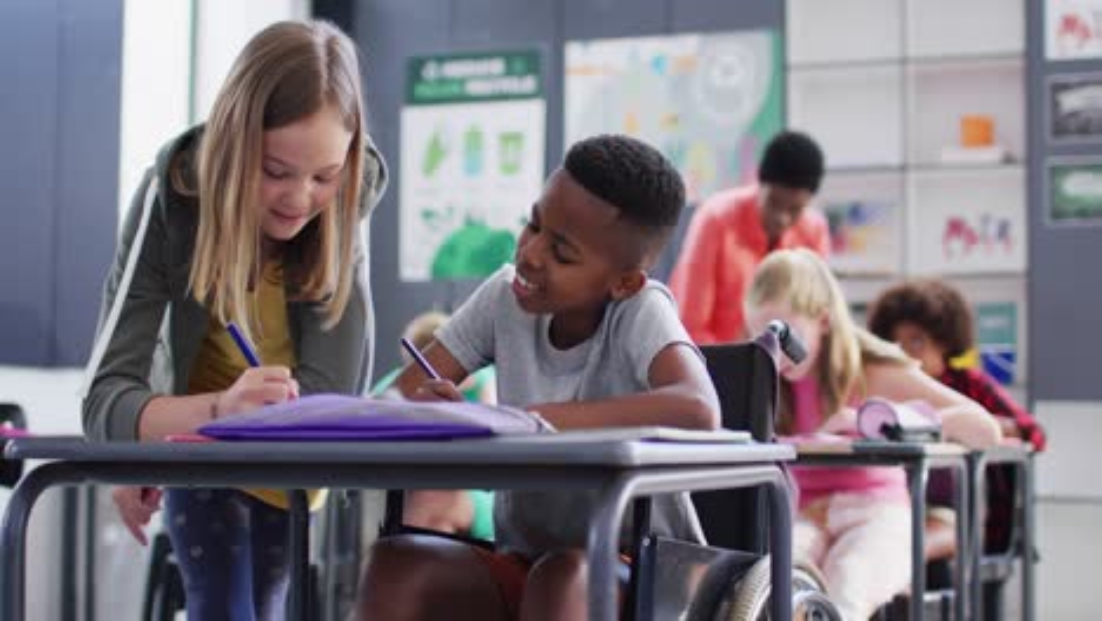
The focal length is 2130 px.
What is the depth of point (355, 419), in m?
1.62
